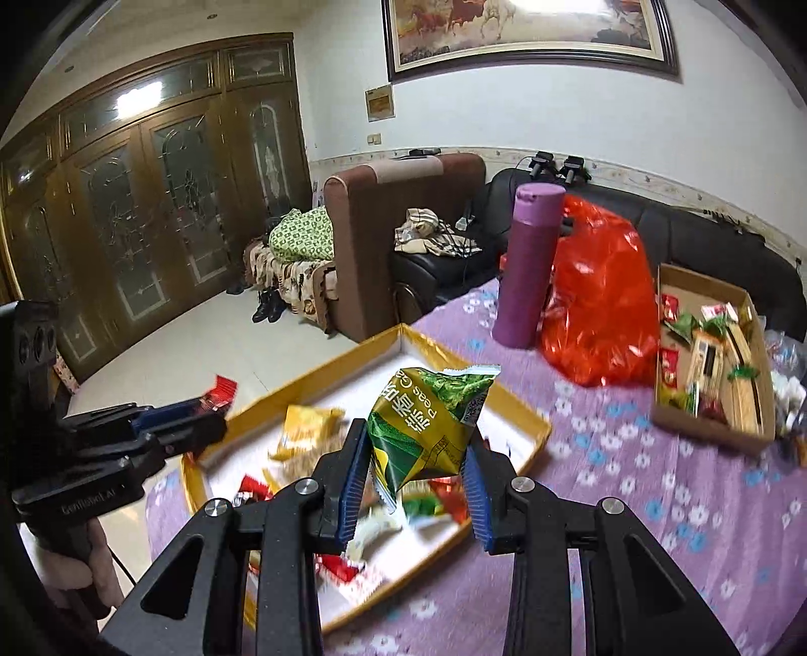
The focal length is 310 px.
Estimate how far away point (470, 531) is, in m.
0.232
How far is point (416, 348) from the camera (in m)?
0.390
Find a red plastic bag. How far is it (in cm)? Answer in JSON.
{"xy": [598, 333], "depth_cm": 34.1}
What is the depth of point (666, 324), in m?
0.357
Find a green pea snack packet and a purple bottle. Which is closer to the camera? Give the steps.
Green pea snack packet: pixel (421, 422), depth: about 10.0 cm
Purple bottle: pixel (539, 201), depth: about 30.8 cm
Comparison: 10.0 < 30.8
Closer to the camera: green pea snack packet
